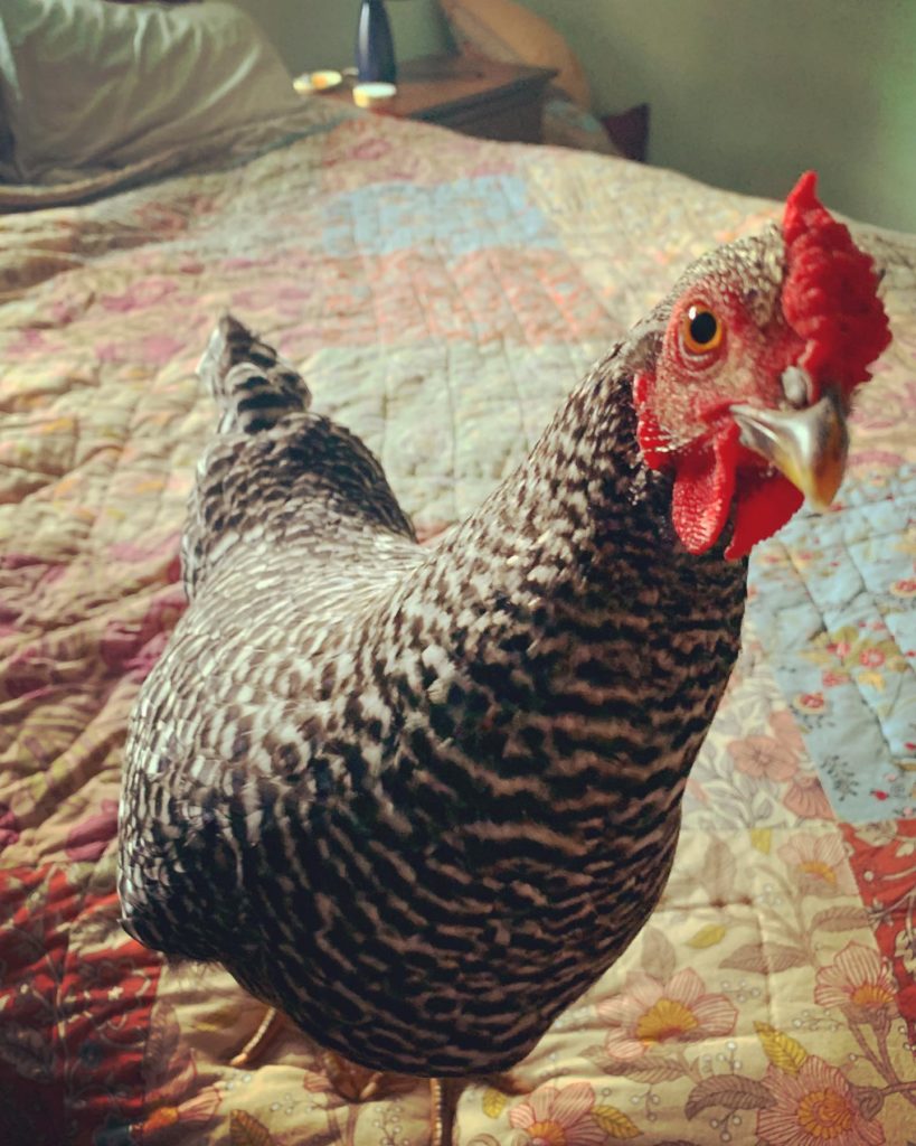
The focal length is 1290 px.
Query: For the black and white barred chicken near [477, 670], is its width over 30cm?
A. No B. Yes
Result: A. No
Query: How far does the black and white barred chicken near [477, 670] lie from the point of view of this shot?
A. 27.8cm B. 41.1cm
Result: B. 41.1cm
